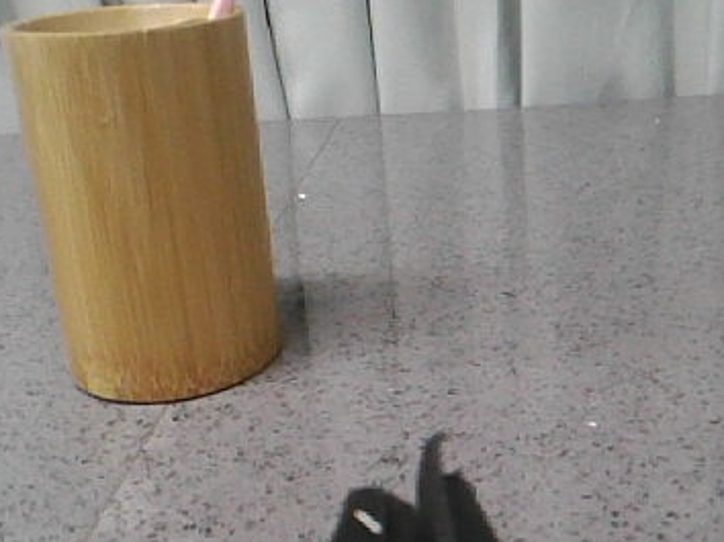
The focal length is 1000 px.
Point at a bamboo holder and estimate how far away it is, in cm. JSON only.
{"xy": [148, 199], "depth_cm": 33.3}
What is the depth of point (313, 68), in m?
0.763
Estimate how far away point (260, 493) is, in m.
0.304
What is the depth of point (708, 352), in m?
0.366
